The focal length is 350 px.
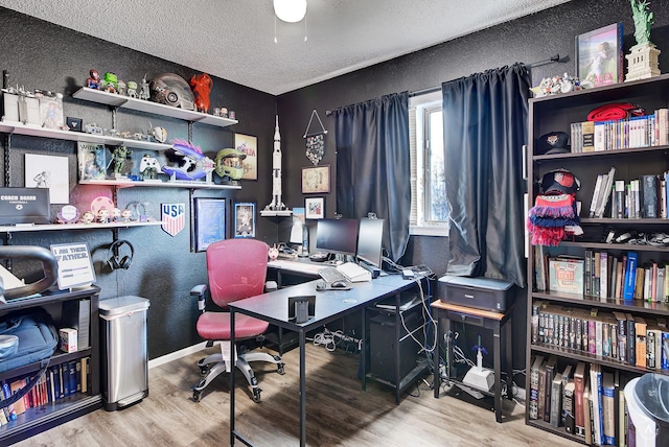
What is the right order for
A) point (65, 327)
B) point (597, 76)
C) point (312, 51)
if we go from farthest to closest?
point (312, 51)
point (65, 327)
point (597, 76)

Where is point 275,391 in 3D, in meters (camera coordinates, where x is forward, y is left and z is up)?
(2.60, 0.44, -1.24)

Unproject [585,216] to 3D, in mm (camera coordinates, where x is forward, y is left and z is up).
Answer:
(2199, -1569, 42)

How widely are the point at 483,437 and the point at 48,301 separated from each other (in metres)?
2.76

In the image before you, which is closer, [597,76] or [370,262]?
[597,76]

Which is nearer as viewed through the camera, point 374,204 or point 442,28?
point 442,28

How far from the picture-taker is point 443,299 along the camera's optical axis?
8.21 feet

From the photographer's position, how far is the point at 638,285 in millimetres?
1982

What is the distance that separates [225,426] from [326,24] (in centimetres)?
279

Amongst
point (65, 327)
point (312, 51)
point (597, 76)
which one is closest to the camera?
point (597, 76)

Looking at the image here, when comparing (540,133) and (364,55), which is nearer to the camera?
(540,133)

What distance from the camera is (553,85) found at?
212 centimetres

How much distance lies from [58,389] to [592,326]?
11.1 ft

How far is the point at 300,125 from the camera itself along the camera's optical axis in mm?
3898

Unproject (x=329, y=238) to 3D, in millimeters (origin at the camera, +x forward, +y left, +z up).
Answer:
(3248, 43, -140)

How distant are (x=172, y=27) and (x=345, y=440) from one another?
3.01 m

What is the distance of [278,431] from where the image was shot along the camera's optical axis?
6.98 ft

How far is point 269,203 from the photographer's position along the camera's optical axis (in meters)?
4.03

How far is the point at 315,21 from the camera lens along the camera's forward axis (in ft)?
8.20

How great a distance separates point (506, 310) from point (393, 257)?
1.02 m

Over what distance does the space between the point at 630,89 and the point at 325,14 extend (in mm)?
1892

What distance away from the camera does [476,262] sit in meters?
2.60

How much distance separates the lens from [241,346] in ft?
10.8
